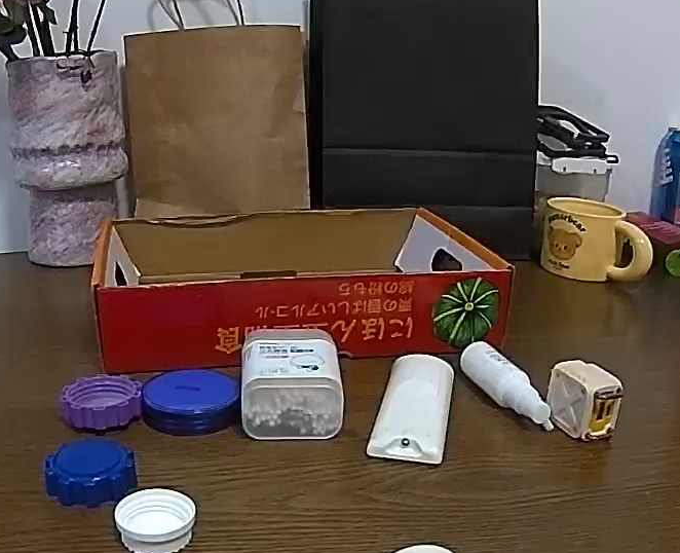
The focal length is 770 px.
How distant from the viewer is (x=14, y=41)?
75.3 centimetres

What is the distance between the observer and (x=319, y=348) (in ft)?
1.68

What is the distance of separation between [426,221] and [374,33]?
22.1 cm

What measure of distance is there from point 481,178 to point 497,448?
467 millimetres

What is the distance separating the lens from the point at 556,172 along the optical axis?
2.962ft

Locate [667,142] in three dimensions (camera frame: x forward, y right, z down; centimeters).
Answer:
(101.5, 46.8, -20.0)

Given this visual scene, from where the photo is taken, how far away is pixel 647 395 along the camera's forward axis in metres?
0.57

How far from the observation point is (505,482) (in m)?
0.44

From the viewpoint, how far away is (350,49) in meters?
0.83

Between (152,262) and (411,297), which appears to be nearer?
(411,297)

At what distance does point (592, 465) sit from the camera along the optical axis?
463 mm

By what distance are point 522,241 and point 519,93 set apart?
176 mm

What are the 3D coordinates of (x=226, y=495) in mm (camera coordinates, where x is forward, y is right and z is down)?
(416, -63, 123)

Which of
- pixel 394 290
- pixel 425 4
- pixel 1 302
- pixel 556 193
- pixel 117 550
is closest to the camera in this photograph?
pixel 117 550

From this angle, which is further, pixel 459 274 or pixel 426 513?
pixel 459 274

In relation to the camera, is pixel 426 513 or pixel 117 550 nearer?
pixel 117 550

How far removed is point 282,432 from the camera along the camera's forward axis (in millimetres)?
477

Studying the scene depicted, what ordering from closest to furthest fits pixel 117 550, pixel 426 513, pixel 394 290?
pixel 117 550 → pixel 426 513 → pixel 394 290

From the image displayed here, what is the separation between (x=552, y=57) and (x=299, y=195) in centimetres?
39.8

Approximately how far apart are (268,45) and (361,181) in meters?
0.19

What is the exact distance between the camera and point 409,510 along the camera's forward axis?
1.349 feet

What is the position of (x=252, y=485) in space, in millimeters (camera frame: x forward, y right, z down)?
(427, -49, 119)

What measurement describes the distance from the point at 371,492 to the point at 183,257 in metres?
0.42
